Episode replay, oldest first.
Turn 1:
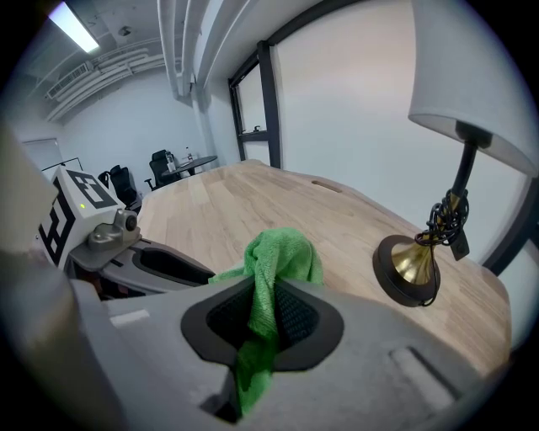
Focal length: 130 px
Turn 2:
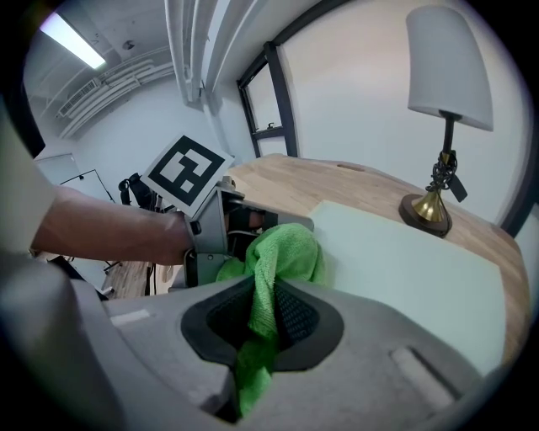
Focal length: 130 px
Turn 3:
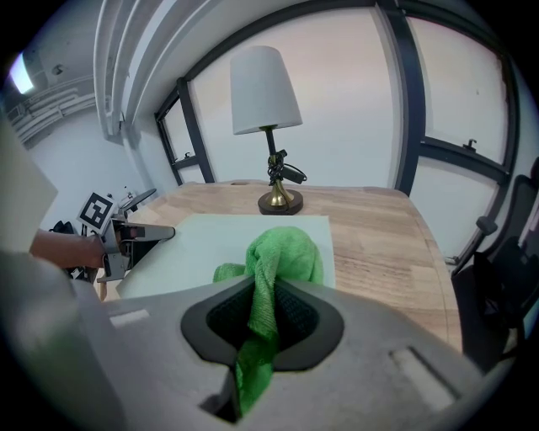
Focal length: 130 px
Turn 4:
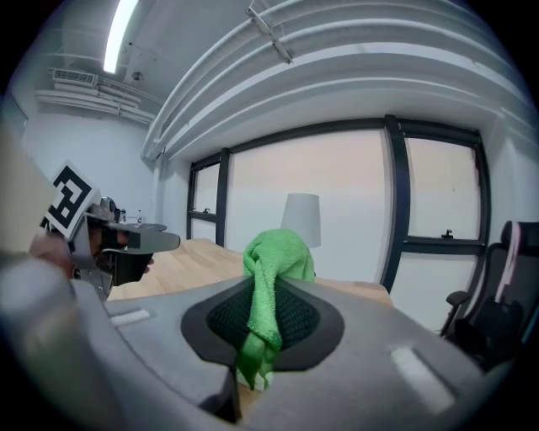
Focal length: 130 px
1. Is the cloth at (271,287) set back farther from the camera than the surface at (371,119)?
no
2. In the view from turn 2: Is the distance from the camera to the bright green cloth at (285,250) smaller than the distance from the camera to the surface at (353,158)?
yes
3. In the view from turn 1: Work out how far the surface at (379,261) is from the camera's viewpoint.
approx. 149 mm
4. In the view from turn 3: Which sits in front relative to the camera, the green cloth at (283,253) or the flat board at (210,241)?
the green cloth
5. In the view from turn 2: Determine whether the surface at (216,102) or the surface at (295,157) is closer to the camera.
the surface at (295,157)
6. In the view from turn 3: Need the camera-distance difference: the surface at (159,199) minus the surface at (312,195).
approx. 365 mm
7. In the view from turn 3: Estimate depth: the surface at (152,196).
approx. 1828 mm
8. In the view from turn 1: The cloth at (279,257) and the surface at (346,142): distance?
approx. 802 mm
